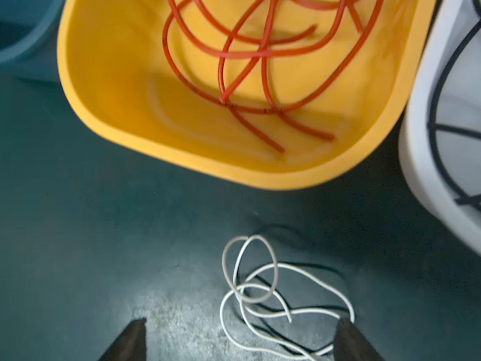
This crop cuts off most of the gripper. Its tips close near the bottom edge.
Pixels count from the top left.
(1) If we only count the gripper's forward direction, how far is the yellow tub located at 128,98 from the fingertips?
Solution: 115 mm
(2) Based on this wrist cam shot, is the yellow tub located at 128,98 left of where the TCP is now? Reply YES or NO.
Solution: YES
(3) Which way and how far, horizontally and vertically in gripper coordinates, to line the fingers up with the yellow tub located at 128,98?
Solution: left 63 mm, up 43 mm
